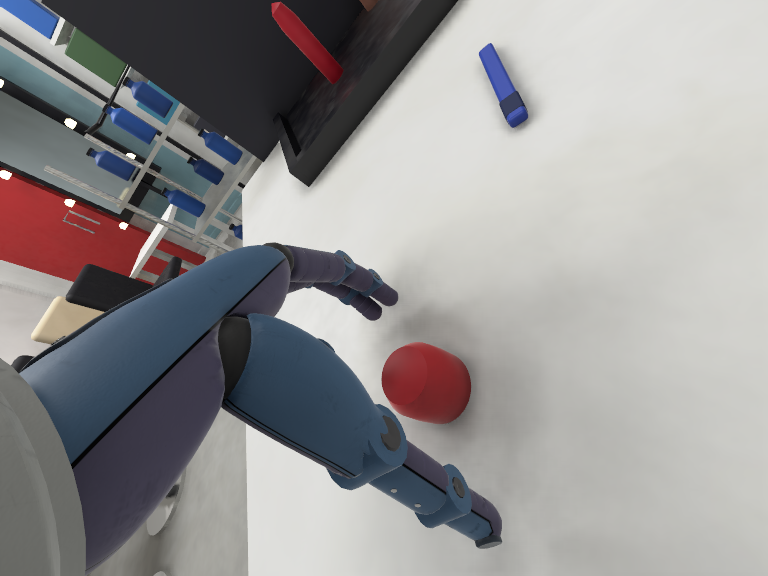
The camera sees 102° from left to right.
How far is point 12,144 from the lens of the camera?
2.682 m

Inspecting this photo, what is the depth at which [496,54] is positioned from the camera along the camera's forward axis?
276 millimetres

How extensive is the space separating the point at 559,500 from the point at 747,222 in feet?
0.469

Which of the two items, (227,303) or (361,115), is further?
(361,115)

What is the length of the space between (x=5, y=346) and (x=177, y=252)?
1839 millimetres

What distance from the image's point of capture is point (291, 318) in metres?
0.353

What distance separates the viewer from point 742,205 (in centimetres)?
13.3

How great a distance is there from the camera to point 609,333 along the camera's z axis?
0.147m

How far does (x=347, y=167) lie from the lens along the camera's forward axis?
41.1 cm

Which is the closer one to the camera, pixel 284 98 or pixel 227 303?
pixel 227 303

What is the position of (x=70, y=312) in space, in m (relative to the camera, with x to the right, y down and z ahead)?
(-2.690, 0.210, 2.650)

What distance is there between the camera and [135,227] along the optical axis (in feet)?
11.501

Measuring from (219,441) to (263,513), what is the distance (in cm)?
205.7

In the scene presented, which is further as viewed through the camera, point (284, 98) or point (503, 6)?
point (284, 98)

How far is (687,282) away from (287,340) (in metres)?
0.168

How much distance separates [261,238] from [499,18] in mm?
433

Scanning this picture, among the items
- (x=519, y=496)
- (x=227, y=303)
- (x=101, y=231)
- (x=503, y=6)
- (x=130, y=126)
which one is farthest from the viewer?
(x=101, y=231)

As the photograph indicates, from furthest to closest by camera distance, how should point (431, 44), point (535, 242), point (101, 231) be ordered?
1. point (101, 231)
2. point (431, 44)
3. point (535, 242)

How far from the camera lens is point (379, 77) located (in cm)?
41.3

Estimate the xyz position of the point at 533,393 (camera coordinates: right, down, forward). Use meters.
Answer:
(0.077, 0.054, 0.158)

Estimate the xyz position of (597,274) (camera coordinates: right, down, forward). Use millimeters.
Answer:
(111, -7, 160)

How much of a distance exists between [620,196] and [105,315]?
0.224 m

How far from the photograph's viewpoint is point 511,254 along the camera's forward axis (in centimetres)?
19.8
